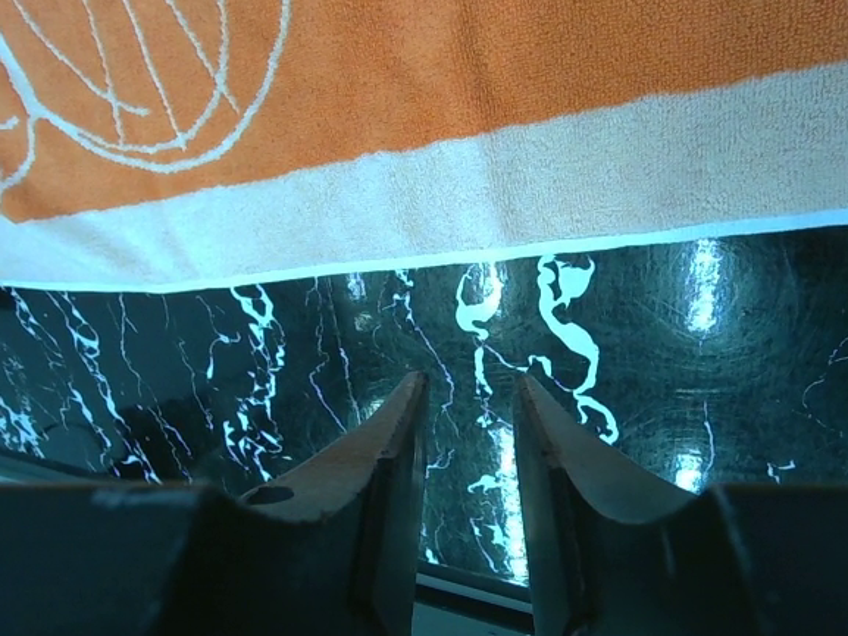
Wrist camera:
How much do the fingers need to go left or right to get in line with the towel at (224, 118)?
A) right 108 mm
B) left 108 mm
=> B) left 108 mm
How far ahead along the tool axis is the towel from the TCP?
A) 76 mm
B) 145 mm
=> B) 145 mm
